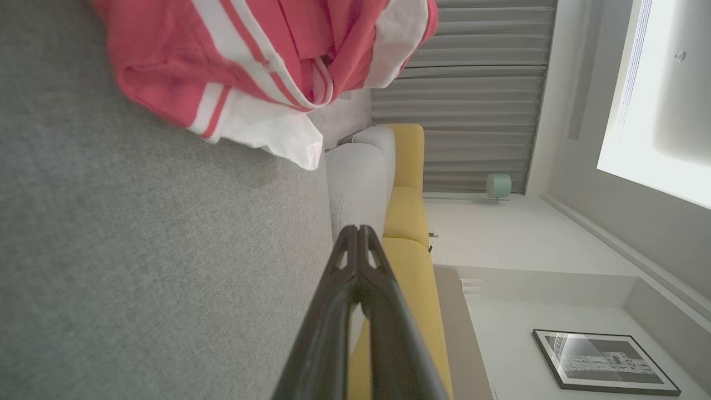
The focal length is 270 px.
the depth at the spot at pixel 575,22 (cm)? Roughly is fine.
275 cm
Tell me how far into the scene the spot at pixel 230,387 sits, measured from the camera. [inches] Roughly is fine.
7 in
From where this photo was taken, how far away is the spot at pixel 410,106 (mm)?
3401 mm
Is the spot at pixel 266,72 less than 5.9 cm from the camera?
no
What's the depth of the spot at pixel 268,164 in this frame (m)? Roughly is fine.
0.21 m
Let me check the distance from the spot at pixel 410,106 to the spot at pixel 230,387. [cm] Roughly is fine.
362 cm
